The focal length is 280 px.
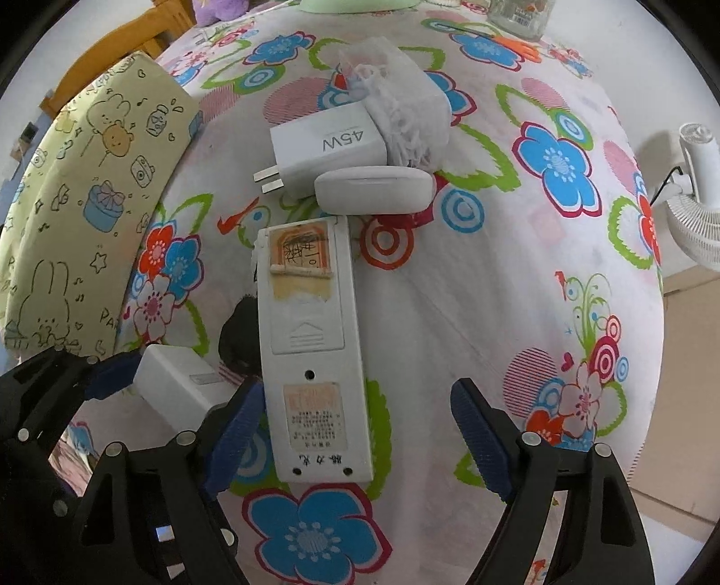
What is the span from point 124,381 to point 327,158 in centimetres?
16.1

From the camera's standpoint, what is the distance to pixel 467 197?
0.14 metres

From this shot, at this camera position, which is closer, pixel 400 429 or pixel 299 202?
pixel 400 429

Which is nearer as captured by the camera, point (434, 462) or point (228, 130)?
point (434, 462)

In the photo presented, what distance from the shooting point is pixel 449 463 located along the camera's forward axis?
11.9 centimetres

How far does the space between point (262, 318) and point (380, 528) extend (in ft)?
0.41

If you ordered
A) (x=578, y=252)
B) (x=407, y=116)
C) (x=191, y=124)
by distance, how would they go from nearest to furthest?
(x=407, y=116) < (x=578, y=252) < (x=191, y=124)

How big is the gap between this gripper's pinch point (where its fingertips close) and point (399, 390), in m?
0.02

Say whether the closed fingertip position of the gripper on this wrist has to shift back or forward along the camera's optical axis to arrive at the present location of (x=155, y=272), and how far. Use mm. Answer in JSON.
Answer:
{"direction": "forward", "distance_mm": 20}

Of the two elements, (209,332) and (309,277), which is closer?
(309,277)

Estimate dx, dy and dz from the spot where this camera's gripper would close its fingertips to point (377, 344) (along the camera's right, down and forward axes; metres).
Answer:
(0.008, -0.019, 0.002)

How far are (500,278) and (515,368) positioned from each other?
0.05m

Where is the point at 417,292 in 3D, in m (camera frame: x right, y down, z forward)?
(0.029, -0.008, 0.134)

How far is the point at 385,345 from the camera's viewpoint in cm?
13.1

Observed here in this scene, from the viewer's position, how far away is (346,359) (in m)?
0.11

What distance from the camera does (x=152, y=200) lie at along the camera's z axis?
0.15 m

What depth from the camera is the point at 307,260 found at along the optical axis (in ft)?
0.39

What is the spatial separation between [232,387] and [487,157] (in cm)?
20.2

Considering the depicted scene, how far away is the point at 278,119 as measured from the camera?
0.529ft

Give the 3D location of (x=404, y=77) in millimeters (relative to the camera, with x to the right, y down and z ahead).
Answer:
(23, -115, 101)

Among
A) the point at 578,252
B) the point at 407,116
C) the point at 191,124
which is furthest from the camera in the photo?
the point at 191,124

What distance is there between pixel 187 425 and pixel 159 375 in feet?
0.08

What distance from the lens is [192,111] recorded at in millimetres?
146

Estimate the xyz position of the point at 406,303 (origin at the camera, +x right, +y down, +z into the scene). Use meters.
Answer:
(0.024, -0.002, 0.133)

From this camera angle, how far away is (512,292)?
130mm

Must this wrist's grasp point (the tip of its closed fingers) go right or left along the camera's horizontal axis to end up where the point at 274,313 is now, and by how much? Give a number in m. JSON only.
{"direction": "left", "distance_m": 0.037}

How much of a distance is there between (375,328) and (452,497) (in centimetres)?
10.0
